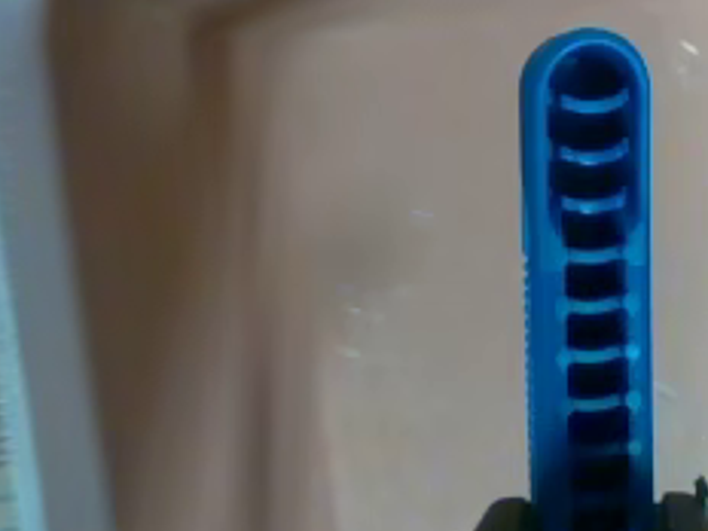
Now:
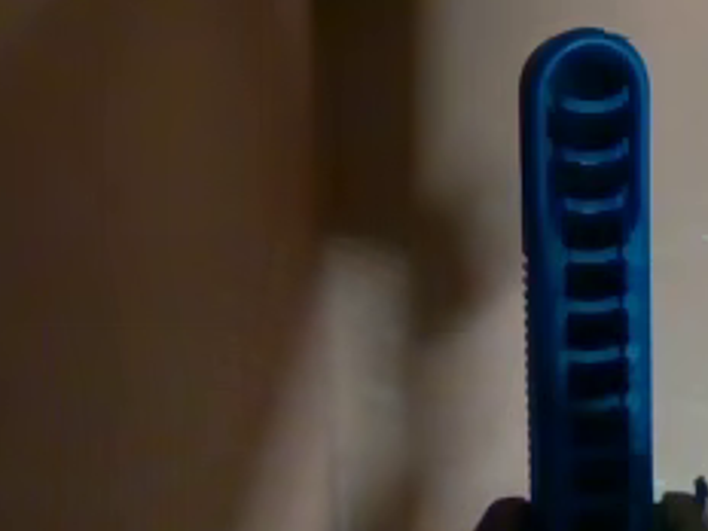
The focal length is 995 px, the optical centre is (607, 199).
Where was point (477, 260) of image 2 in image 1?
[402, 250]
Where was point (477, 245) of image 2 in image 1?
[401, 239]
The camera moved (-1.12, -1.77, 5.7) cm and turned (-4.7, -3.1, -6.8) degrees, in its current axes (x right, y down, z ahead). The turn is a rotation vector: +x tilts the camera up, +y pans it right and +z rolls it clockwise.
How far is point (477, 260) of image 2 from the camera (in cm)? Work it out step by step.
Match in image 1: (402, 250)
Lens distortion: small
With the camera's turn undone = (402, 250) rotated by (4.7, 3.1, 6.8) degrees = (458, 147)
Parallax in y = 147 - 260 = -113 px
Pixels from centre = 147 - 199 = -52 px
Depth = (focal length × move down - pixels from centre × move ahead) / parallax = (995 × (-1.77) - (-52) × 5.7) / (-113) = (-1761.15 - (-296.4)) / (-113) = -1464.75 / (-113) = 13.0 cm
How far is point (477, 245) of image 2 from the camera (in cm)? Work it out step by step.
Match in image 1: (401, 239)
Lens distortion: small
With the camera's turn undone = (401, 239) rotated by (4.7, 3.1, 6.8) degrees = (458, 136)
Parallax in y = 136 - 245 = -109 px
Pixels from centre = 136 - 199 = -63 px
Depth = (focal length × move down - pixels from centre × move ahead) / parallax = (995 × (-1.77) - (-63) × 5.7) / (-109) = (-1761.15 - (-359.1)) / (-109) = -1402.05 / (-109) = 12.9 cm
